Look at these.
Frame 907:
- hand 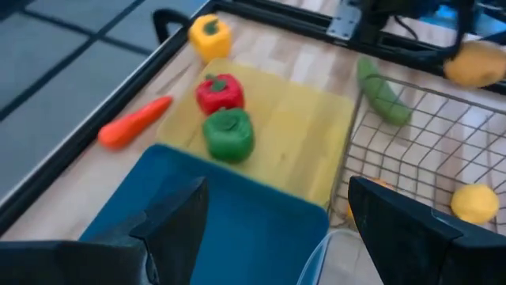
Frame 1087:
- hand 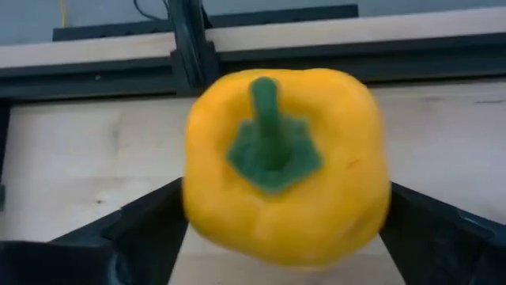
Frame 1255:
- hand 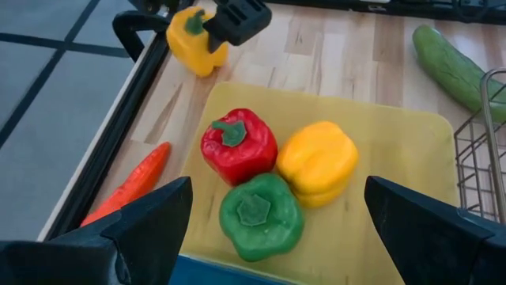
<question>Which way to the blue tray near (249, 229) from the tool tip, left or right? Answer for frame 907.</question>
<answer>Left</answer>
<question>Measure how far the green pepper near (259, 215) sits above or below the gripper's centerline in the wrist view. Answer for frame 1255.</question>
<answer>Down by 3.0 inches</answer>
